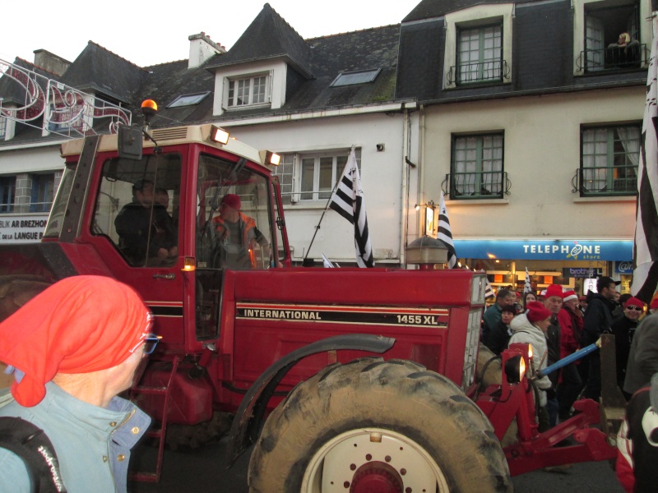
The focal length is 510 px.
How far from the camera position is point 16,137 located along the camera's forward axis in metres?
16.4

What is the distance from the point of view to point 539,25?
37.9 ft

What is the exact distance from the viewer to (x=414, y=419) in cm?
244

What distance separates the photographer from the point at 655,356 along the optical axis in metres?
4.10

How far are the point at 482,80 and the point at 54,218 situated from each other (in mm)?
10203

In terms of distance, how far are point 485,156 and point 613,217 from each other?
115 inches

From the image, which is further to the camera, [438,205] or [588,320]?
[438,205]

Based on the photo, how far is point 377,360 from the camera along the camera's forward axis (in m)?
2.71

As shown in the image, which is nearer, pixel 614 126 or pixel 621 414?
pixel 621 414

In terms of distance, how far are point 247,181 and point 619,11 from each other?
36.0 feet

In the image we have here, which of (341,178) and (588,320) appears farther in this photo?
(341,178)

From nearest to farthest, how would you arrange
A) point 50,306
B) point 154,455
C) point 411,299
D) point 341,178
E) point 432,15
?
point 50,306 → point 411,299 → point 154,455 → point 341,178 → point 432,15

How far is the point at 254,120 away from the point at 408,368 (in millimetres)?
11482

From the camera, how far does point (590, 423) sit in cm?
331

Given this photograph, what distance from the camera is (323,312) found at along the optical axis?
3.30 metres

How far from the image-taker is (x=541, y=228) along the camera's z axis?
11023 mm

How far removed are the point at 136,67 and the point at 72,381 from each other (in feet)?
65.0

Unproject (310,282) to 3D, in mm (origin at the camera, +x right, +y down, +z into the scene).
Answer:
(-120, 233, 3336)

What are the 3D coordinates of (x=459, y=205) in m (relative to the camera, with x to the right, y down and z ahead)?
(2.93, -0.91, 11.53)

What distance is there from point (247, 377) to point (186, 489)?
1.19 m

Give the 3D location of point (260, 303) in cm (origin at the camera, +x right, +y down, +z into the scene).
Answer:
(-47, 39, 350)

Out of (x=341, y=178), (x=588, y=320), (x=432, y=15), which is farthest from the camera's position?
(x=432, y=15)

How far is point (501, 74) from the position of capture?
1152cm
